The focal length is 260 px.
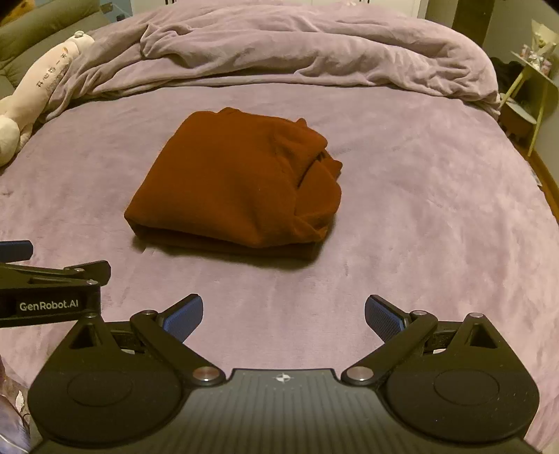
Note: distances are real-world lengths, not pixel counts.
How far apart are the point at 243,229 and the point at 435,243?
22.9 cm

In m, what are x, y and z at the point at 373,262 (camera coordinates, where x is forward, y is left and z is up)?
(0.269, -0.098, -0.029)

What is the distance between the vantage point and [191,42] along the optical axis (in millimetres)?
493

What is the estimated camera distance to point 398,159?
0.373 meters

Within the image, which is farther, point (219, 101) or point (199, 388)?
point (219, 101)

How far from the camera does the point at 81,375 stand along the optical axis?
4.4 centimetres

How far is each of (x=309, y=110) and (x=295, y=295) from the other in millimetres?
359

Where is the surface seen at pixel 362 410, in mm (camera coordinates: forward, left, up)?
(44, -17, -36)

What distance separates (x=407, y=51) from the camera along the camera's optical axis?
50.0cm

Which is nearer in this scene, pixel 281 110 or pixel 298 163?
pixel 298 163

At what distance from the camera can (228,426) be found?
4.0 cm

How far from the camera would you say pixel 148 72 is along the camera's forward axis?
0.520 meters

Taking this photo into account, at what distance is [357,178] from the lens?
0.347 metres

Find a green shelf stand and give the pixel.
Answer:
(535, 91)

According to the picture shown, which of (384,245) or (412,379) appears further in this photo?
(384,245)

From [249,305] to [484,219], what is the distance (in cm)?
35.3

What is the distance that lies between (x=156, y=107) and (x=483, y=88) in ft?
2.814

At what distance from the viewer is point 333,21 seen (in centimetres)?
55.4
